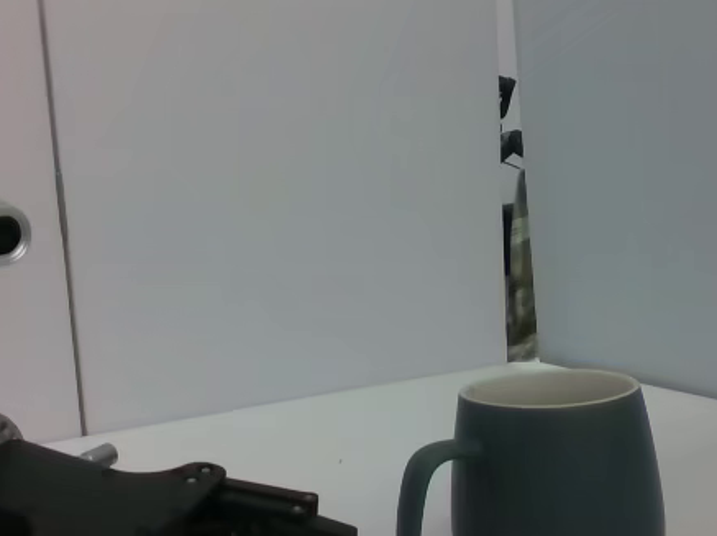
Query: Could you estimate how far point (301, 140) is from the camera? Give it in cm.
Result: About 85.6 centimetres
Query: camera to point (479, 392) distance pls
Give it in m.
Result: About 0.452 metres
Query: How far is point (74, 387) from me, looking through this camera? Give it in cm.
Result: About 79.1 centimetres
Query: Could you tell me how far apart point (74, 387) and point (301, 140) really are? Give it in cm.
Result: About 27.2 centimetres
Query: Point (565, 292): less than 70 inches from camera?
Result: Yep
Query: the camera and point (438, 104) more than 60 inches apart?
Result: Nope
